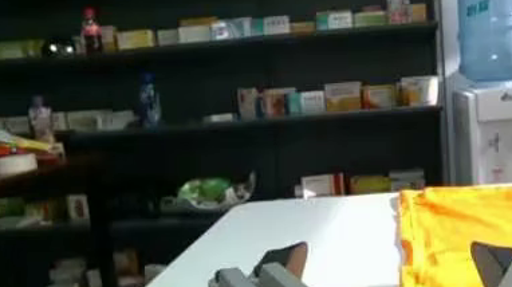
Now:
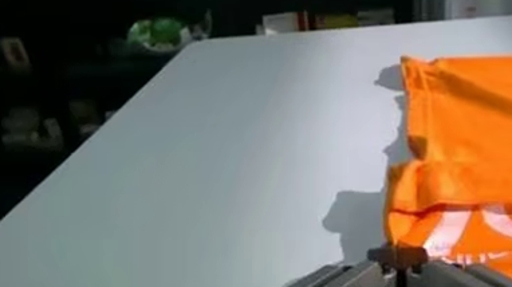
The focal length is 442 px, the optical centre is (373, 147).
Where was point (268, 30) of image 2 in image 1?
[306, 191]
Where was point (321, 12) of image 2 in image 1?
[355, 174]
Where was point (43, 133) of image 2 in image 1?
[84, 284]
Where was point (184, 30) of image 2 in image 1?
[229, 189]
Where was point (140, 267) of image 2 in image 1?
out of view
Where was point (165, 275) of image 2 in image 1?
out of view
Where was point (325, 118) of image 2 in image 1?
[351, 278]
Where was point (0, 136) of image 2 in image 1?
out of view
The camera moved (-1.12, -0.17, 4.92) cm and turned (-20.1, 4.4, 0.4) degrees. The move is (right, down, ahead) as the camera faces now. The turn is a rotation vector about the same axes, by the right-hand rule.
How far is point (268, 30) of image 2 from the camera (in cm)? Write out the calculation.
Match in image 1: (306, 191)
Lens distortion: small
With the camera's turn undone = (306, 191) rotated by (20.1, -4.4, -0.4) degrees = (268, 33)
Shift in y = 33 − 30 = 3 px, too small to triangulate
Depth by eye ≈ 176.1 cm
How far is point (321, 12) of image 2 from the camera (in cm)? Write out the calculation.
Match in image 1: (355, 174)
Lens distortion: small
With the camera's turn undone = (355, 174) rotated by (20.1, -4.4, -0.4) degrees = (319, 15)
Shift in y = 15 − 12 = 3 px, too small to triangulate
Depth by eye ≈ 182.9 cm
